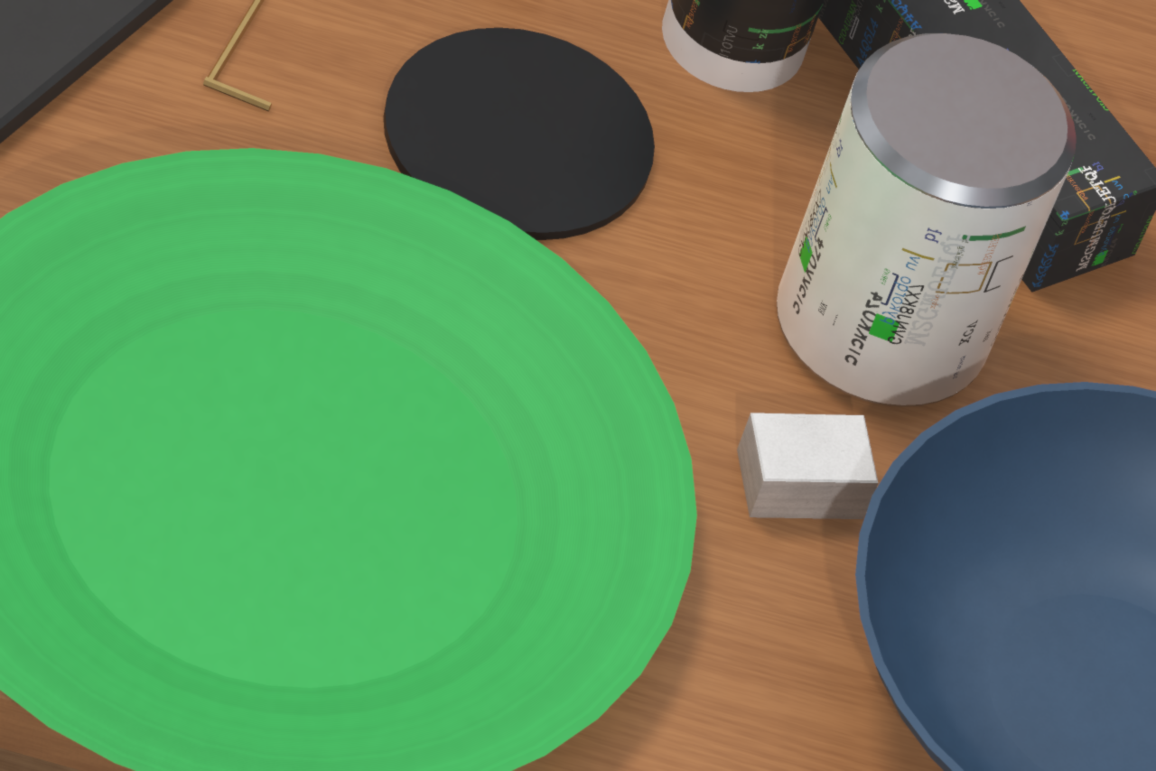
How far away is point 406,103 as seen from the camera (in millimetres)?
1382

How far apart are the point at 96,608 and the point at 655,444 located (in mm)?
189

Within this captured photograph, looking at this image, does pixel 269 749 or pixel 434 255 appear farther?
pixel 434 255

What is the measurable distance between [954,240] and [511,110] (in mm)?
189

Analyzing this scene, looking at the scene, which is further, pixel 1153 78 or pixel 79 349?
pixel 1153 78

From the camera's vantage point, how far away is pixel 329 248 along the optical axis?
132.4 cm

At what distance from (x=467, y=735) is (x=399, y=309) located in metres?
0.172

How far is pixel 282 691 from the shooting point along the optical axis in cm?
122.0

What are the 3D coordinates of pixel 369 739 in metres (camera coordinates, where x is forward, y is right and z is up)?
(1.206, -0.062, -0.106)

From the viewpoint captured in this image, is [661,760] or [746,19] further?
[746,19]

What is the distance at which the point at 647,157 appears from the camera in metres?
1.388

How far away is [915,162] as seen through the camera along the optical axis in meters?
1.263

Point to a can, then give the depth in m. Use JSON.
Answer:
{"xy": [924, 218], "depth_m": 1.269}

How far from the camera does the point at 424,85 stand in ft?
4.556

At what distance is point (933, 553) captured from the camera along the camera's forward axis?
1.285 m

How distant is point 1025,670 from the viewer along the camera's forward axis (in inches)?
50.44

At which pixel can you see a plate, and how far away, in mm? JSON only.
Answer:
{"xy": [321, 473], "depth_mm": 1275}

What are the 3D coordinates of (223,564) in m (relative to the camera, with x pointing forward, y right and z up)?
(1.246, -0.109, -0.055)

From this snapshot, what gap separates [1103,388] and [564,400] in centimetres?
17.4
